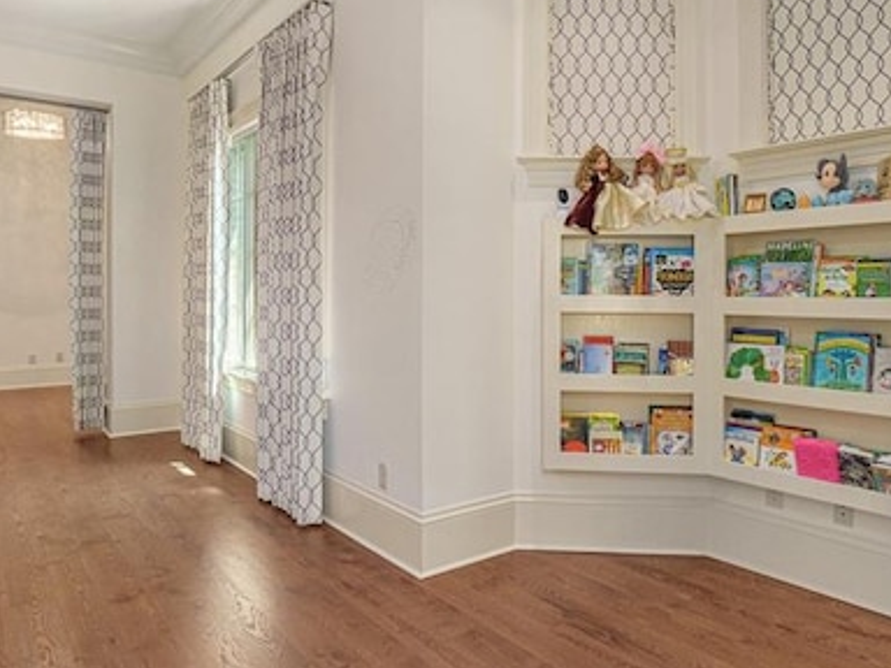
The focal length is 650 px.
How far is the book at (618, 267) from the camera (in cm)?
310.7
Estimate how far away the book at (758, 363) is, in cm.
283.4
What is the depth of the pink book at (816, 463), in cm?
264.6
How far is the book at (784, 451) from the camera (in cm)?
276.8
